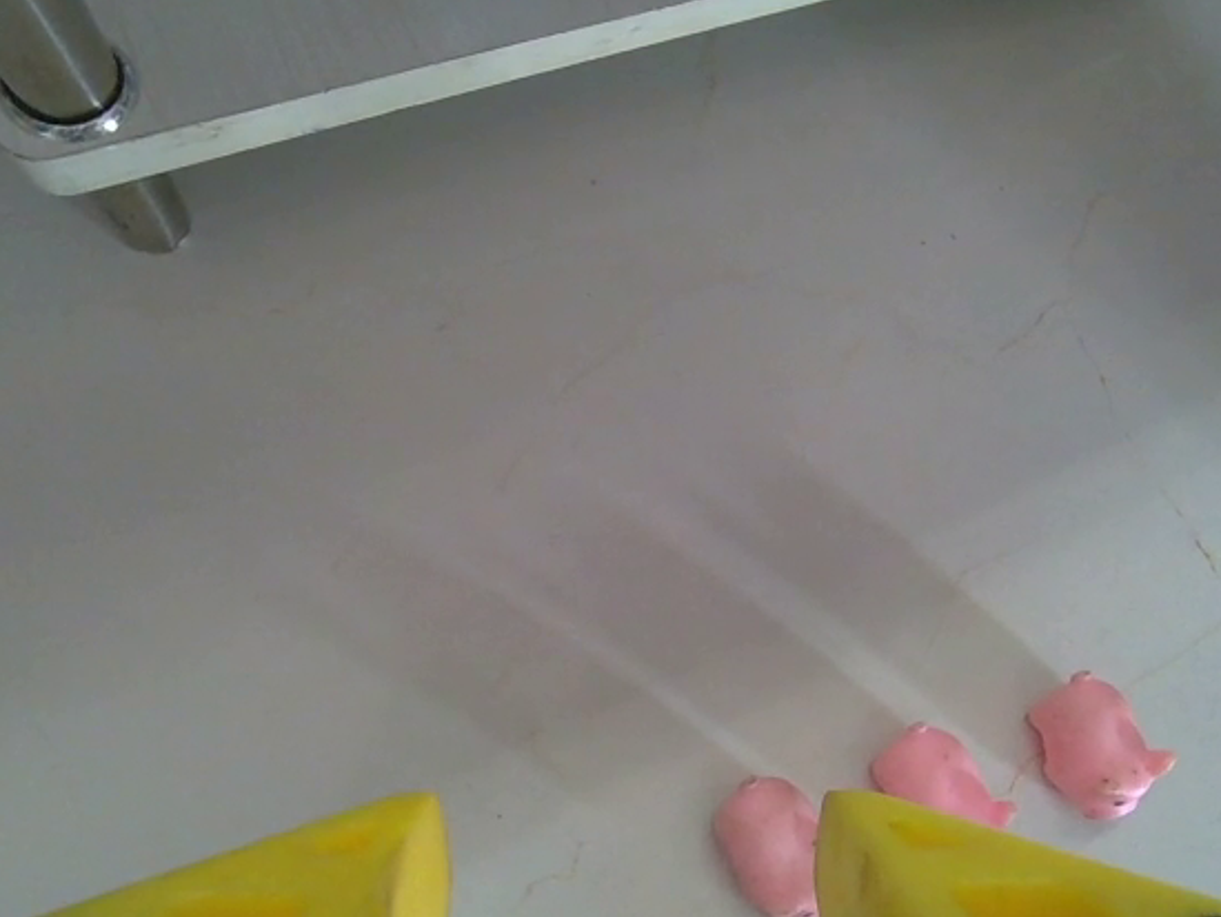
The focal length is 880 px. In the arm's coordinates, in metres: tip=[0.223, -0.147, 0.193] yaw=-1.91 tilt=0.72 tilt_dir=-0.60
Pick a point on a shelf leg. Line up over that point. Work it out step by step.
Shelf leg: pixel (63, 81)
Spot straight below the gripper: (501, 769)
Gap right in the image ≈ -0.111 m
Gap up in the image ≈ 0.158 m
Image right, in the arm's axes = (cos(yaw), sin(yaw)) = (cos(-1.91), sin(-1.91)) = (-0.333, -0.943)
Image up, in the arm's axes = (-sin(yaw), cos(yaw)) = (0.943, -0.333)
Move = gap right * image right + gap up * image up = -0.111 * (-0.333, -0.943) + 0.158 * (0.943, -0.333) = (0.186, 0.052) m
Target = tip + move = (0.223, -0.147) + (0.186, 0.052) = (0.409, -0.095) m
Length of the move = sqrt(0.186^2 + 0.052^2) = 0.193 m
Lined up already (within 0.02 m)? 0.193 >= 0.02, so no
